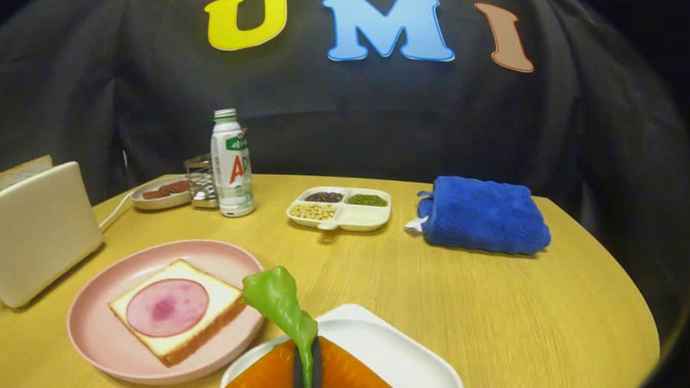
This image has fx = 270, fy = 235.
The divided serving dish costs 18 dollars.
1. Which lies at the greater depth: pixel (468, 369) or the folded blue towel @ (484, 215)?
The folded blue towel @ (484, 215).
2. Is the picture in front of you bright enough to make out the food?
Yes, it's well lit
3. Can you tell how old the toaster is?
No, I can't tell the toaster's age from a photo.
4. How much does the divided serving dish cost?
The divided serving dish costs 18 dollars.
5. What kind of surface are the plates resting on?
A light wooden table
